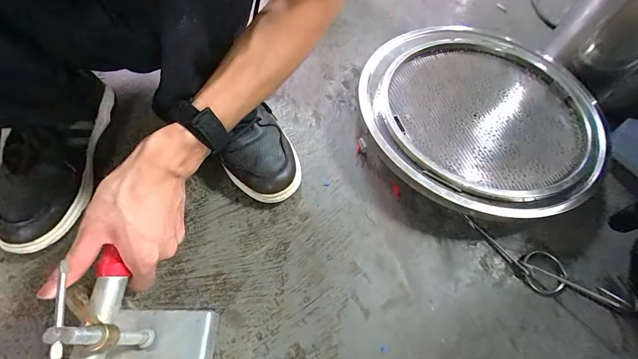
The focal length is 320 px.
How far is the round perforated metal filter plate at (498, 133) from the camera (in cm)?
50.6
